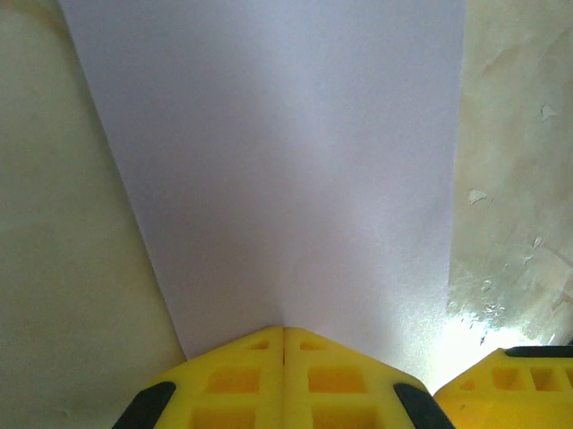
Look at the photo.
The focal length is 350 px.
Find the depth of pixel (x=128, y=338). A rough figure will do. -> 3 in
If I'm looking through this camera, how far away is pixel (x=228, y=218)? A rough figure will do. -> 3 in
Report the depth value at pixel (x=429, y=130). A rough figure will do. -> 4 in
Give me the depth of pixel (x=420, y=69). A rough figure will do. -> 4 in
I'd like the distance from the camera to pixel (x=331, y=343). A rough figure will do. -> 3 in
Say whether pixel (x=378, y=58) is located less than 2 in from the camera that shot this. -> No
How far would I have to move to get from pixel (x=429, y=130) to pixel (x=228, y=218) in a straight line? A rough figure will do. -> 3 in
